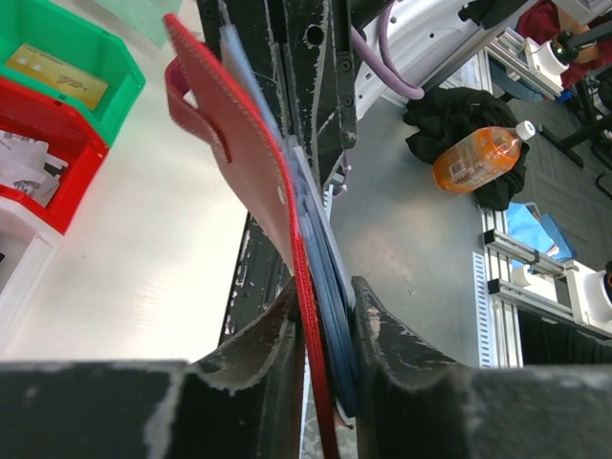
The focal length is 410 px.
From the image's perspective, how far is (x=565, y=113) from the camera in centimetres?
368.7

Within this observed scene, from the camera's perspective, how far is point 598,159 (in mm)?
3669

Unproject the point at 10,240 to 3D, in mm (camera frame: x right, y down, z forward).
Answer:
(-301, 11, 440)

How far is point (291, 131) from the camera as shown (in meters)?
0.170

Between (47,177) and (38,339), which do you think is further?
(47,177)

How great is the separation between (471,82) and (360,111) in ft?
2.293

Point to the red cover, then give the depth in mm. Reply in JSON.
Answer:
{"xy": [236, 143], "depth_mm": 136}

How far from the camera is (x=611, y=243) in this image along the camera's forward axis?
315.7cm

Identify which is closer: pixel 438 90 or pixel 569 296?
pixel 438 90

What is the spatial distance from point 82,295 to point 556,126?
13.074ft

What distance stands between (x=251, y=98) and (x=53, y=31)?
52.0 cm

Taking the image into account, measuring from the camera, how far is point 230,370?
0.073m

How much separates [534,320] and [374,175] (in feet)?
1.695

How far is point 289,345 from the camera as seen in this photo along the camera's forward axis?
8.8 centimetres

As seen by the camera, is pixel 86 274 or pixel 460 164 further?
pixel 460 164

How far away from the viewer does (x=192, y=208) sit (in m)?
0.564

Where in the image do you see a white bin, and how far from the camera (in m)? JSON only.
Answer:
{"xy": [17, 258], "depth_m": 0.437}

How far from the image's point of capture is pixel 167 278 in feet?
1.687

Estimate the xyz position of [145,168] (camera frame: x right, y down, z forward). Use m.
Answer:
(-0.207, -0.079, 0.553)
